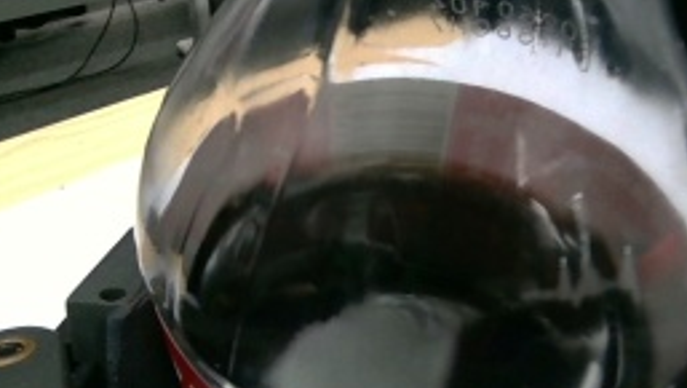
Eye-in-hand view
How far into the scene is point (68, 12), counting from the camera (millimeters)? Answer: 1887
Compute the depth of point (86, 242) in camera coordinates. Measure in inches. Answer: 11.0
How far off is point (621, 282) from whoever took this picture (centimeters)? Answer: 6.3
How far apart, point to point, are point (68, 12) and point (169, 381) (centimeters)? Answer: 208.0
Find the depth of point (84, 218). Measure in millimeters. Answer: 292
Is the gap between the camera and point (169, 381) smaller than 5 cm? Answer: No.
